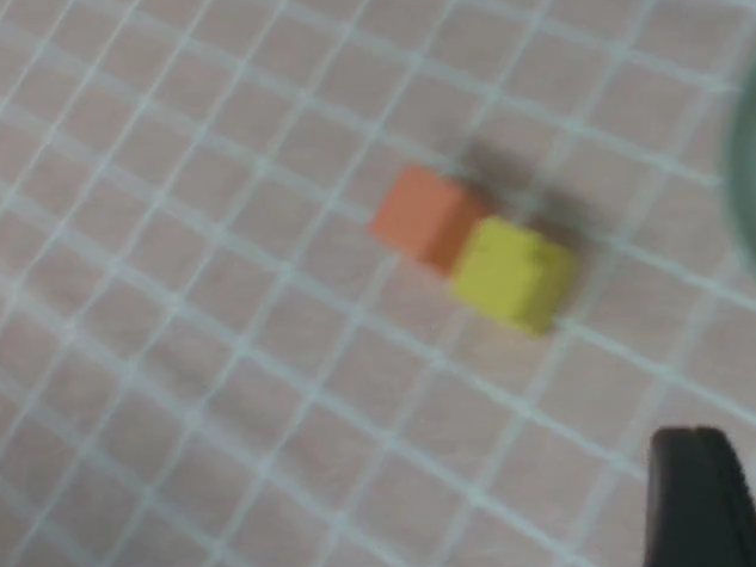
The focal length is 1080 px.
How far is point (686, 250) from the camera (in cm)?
44.8
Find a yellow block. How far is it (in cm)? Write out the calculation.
Pixel: (515, 271)
Endpoints: (464, 249), (560, 300)
Apparent size = sqrt((560 - 464)**2 + (300 - 249)**2) = 109 px
True size ~ 4.6 cm
Distance from the camera = focal length * true size / apparent size = 1080 * 4.6 / 109 = 45.6 cm
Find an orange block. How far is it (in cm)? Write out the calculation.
Pixel: (430, 211)
Endpoints: (386, 193), (466, 239)
Apparent size = sqrt((466 - 386)**2 + (239 - 193)**2) = 92 px
True size ~ 4.1 cm
Distance from the camera = focal length * true size / apparent size = 1080 * 4.1 / 92 = 48.1 cm
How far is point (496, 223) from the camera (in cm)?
44.8
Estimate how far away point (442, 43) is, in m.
0.53
